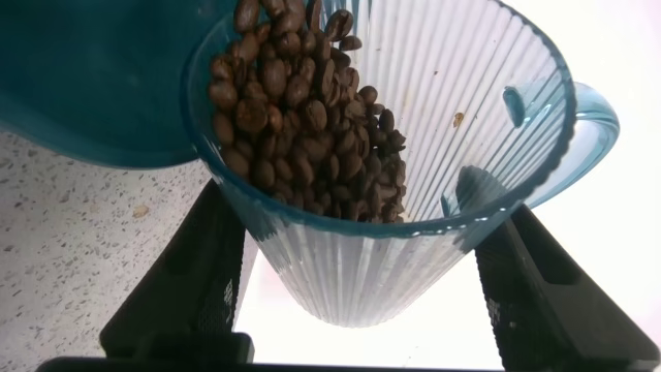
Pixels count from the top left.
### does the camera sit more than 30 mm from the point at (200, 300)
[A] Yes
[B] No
A

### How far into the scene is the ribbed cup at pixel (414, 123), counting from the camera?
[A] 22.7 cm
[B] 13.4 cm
B

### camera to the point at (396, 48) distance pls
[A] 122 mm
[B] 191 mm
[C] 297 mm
A

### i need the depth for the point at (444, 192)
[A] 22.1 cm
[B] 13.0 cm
B

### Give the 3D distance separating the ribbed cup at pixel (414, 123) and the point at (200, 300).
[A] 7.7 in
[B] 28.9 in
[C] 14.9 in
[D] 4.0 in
D

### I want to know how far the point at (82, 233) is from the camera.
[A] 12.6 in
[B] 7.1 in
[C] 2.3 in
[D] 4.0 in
B

